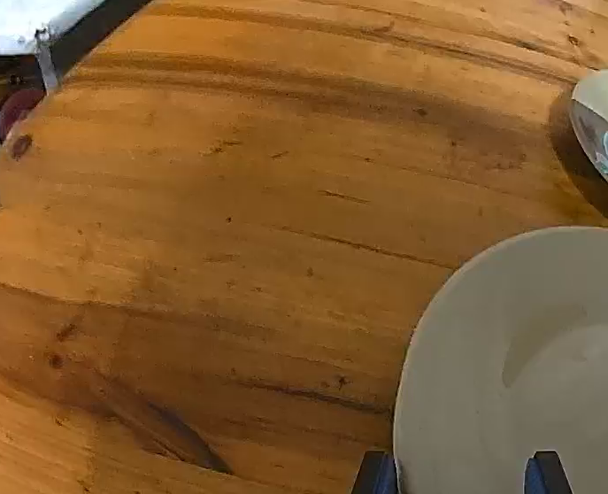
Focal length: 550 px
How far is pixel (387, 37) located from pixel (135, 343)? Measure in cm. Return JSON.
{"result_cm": 21.5}
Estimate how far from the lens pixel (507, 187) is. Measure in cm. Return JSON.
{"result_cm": 21.2}
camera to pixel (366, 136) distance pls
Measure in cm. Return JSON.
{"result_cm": 23.1}
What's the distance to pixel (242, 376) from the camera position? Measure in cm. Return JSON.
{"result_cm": 16.0}
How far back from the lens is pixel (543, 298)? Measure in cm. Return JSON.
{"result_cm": 15.4}
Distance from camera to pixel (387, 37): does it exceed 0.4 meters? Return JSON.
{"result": false}
